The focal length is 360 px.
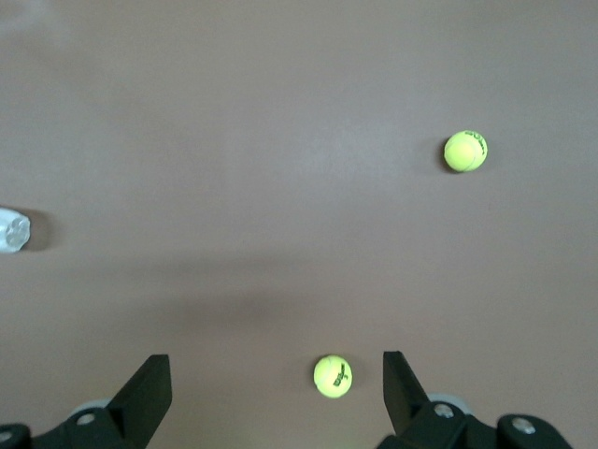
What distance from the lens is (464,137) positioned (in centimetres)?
58.7

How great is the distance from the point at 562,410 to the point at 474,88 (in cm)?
62.8

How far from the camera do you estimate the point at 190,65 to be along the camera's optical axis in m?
0.631

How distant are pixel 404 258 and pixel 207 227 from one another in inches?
14.24

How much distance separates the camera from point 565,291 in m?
0.664

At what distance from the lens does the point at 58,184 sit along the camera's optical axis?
25.66 inches

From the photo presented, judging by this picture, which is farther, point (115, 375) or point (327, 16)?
point (115, 375)

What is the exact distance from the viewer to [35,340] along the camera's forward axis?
26.70 inches

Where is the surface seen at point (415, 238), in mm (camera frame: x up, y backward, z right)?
(-22, -657, 207)

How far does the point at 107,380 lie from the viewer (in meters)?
0.685

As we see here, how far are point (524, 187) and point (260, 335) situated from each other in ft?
1.813

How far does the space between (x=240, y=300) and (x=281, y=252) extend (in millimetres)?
119

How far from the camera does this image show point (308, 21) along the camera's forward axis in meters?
0.623

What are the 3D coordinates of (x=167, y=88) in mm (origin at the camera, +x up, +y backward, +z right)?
(243, -635, -236)

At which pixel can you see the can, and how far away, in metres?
(14, 231), 0.623 metres

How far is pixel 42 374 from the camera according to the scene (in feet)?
2.244

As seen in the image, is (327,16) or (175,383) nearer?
(327,16)
